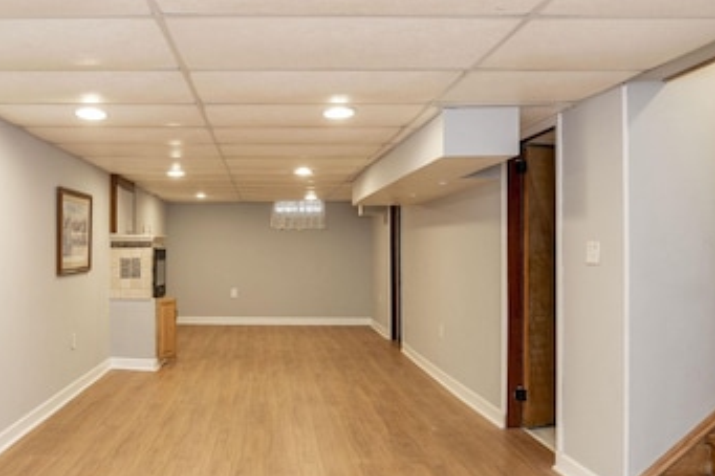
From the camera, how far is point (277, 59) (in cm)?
251

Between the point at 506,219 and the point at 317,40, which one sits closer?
the point at 317,40

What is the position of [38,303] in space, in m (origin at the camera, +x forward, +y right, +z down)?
(3.99, -2.39, 0.48)

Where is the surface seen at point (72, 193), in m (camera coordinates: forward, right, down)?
(4.63, -2.42, -0.37)

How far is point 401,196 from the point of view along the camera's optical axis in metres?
5.69

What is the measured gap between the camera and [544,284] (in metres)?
4.51

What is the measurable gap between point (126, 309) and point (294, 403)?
7.83 feet

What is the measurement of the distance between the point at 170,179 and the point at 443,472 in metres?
4.57

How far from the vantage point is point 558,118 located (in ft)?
12.3

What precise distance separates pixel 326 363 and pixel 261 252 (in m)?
3.85

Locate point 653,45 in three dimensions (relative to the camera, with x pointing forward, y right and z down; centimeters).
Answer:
(259, 113, -75)

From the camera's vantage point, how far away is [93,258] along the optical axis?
209 inches

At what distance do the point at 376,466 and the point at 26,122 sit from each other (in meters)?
3.10

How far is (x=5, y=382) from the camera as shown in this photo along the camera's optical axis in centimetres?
342

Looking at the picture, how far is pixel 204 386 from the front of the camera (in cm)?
536

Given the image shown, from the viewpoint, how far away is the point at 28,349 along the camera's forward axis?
379cm

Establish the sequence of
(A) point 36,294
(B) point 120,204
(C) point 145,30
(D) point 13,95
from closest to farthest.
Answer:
(C) point 145,30 < (D) point 13,95 < (A) point 36,294 < (B) point 120,204

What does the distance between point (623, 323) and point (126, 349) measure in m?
4.85

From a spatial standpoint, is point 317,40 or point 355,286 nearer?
point 317,40

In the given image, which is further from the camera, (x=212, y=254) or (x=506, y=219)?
(x=212, y=254)

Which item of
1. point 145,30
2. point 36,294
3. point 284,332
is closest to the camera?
point 145,30

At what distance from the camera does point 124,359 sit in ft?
19.6

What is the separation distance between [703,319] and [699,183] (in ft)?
2.17
